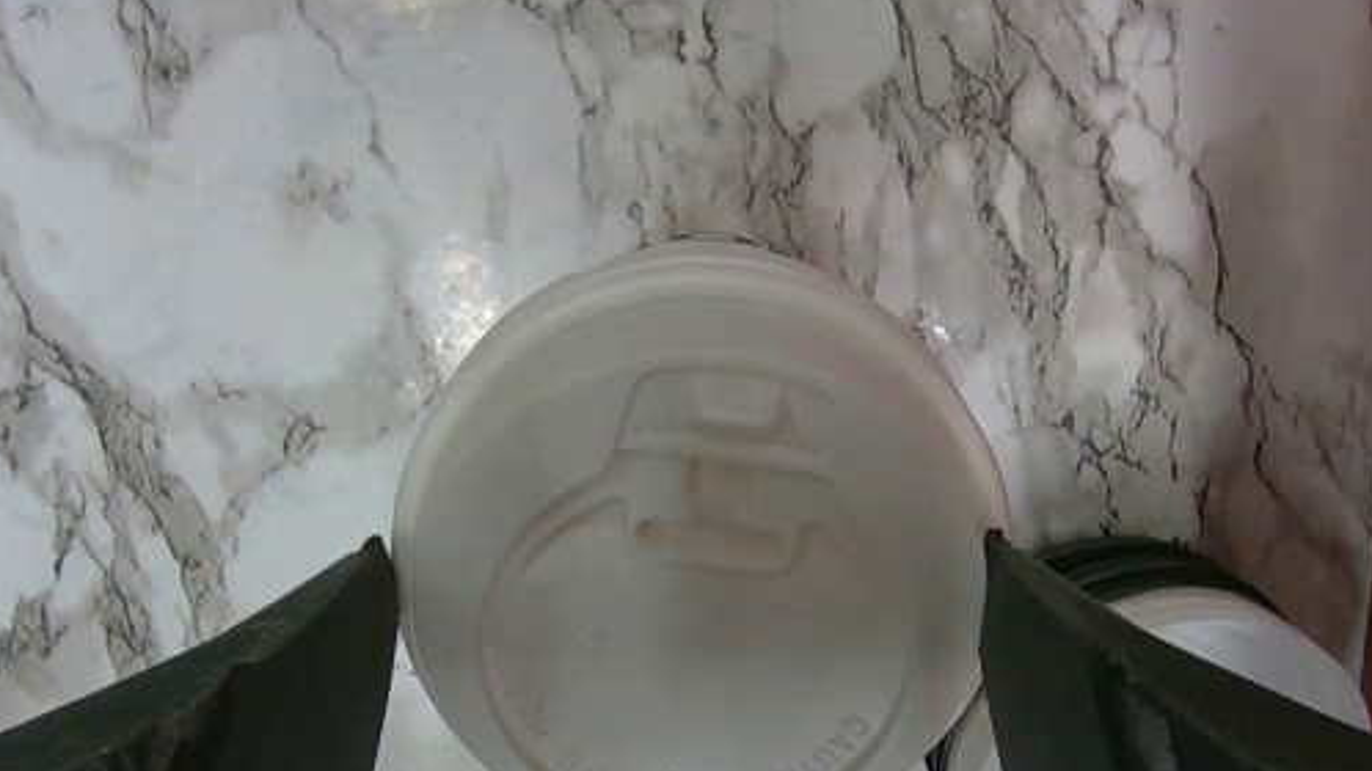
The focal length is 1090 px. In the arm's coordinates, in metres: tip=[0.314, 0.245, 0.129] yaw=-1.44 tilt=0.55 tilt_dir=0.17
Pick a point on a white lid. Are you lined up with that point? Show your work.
White lid: at (703, 494)
Spot straight below the gripper: (687, 575)
Error right in the picture ~ 0.003 m
Error up in the picture ~ 0.014 m
Picture right, in the arm's axes = (cos(yaw), sin(yaw)) = (cos(-1.44), sin(-1.44)) = (0.130, -0.991)
Picture up, in the arm's axes = (-sin(yaw), cos(yaw)) = (0.991, 0.130)
Move = error right * picture right + error up * picture up = 0.003 * (0.130, -0.991) + 0.014 * (0.991, 0.130) = (0.014, -0.001) m
New position = tip + move = (0.314, 0.245) + (0.014, -0.001) = (0.328, 0.244) m
Distance to move = sqrt(0.014**2 + (-0.001)**2) = 0.014 m
Lined up (within 0.02 m)? 0.014 < 0.02, so yes
